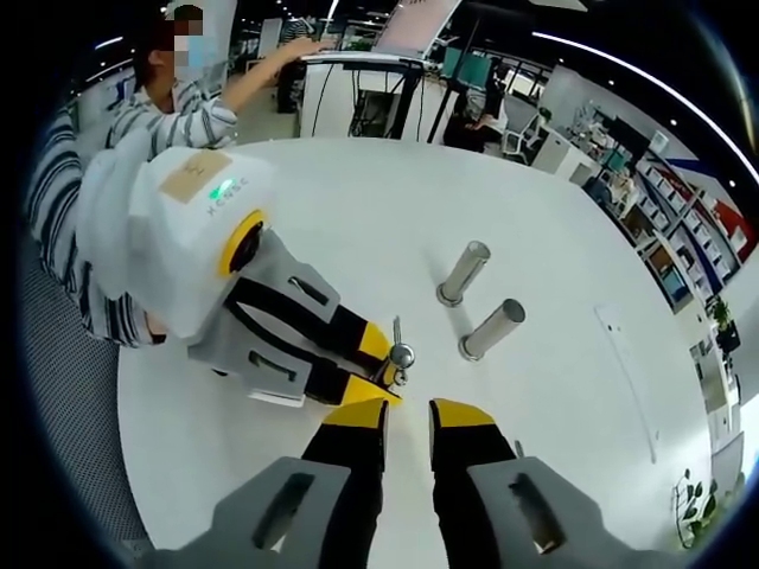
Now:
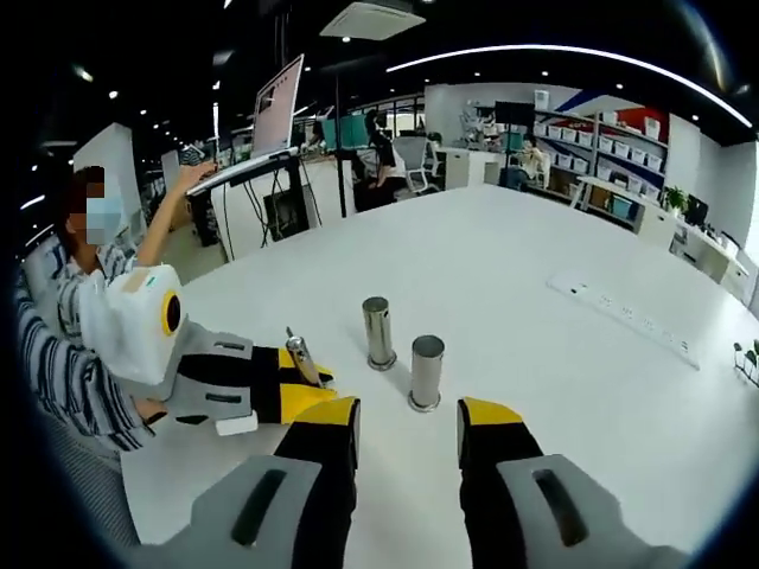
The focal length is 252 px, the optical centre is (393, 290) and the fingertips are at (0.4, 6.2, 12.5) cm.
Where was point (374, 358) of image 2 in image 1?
[444, 291]
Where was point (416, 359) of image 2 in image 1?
[496, 316]
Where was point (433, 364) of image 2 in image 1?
[508, 327]
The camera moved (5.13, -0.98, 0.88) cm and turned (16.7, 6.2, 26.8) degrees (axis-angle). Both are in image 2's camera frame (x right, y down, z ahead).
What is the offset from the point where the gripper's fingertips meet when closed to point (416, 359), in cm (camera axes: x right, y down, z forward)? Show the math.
Match in image 1: (496, 316)
Lens distortion: too large to triangulate
Estimated depth ≈ 15.0 cm
Right of the camera ≈ 1.4 cm
Down from the camera ≈ 4.3 cm
From the fingertips = (right, down, depth) − fingertips = (1.4, 4.3, 15.0) − (0.4, 6.2, 12.5) = (1.0, -1.9, 2.5) cm
Is that point where the fingertips would close? no
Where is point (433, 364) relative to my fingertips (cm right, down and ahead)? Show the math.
Match in image 1: (508, 327)
Lens distortion: too large to triangulate
Estimated depth ≈ 14.7 cm
Right of the camera ≈ 2.4 cm
Down from the camera ≈ 4.5 cm
From the fingertips = (right, down, depth) − fingertips = (2.4, 4.5, 14.7) − (0.4, 6.2, 12.5) = (2.0, -1.7, 2.2) cm
Is that point where the fingertips would close? no
